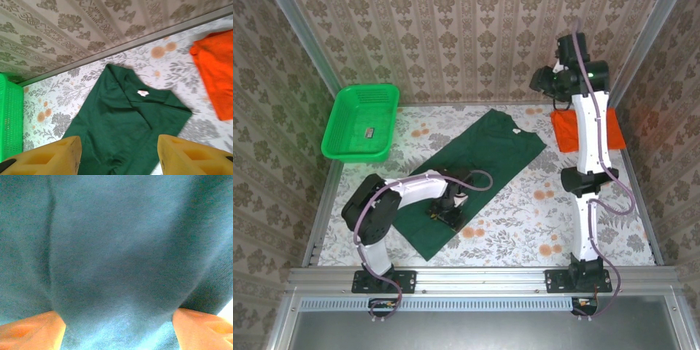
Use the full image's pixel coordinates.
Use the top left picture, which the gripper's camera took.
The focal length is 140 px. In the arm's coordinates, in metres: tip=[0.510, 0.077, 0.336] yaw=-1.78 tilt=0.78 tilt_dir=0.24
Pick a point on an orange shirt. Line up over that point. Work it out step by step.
Orange shirt: pixel (216, 73)
Where the gripper would land: (165, 126)
Error right in the picture ≈ 0.134 m
Error up in the picture ≈ 0.126 m
Picture right, in the arm's axes = (cos(yaw), sin(yaw)) = (cos(-1.78), sin(-1.78)) = (-0.208, -0.978)
Picture up, in the arm's axes = (-sin(yaw), cos(yaw)) = (0.978, -0.208)
Move = error right × picture right + error up × picture up = 0.134 × (-0.208, -0.978) + 0.126 × (0.978, -0.208) = (0.095, -0.157) m
New position = tip + move = (0.510, 0.077) + (0.095, -0.157) = (0.605, -0.080) m
Length of the move = √(0.095² + (-0.157)²) = 0.184 m
Lined up to begin with (within 0.02 m)? 0.184 ≥ 0.02, so no
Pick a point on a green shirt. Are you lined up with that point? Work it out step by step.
Green shirt: pixel (123, 120)
Where the gripper would land: (165, 126)
Error right in the picture ≈ -0.116 m
Error up in the picture ≈ 0.019 m
Picture right, in the arm's axes = (cos(yaw), sin(yaw)) = (cos(-1.78), sin(-1.78)) = (-0.208, -0.978)
Picture up, in the arm's axes = (-sin(yaw), cos(yaw)) = (0.978, -0.208)
Move = error right × picture right + error up × picture up = -0.116 × (-0.208, -0.978) + 0.019 × (0.978, -0.208) = (0.043, 0.109) m
New position = tip + move = (0.510, 0.077) + (0.043, 0.109) = (0.553, 0.186) m
Length of the move = √(0.043² + 0.109²) = 0.117 m
Lined up (within 0.02 m)? 0.117 ≥ 0.02, so no
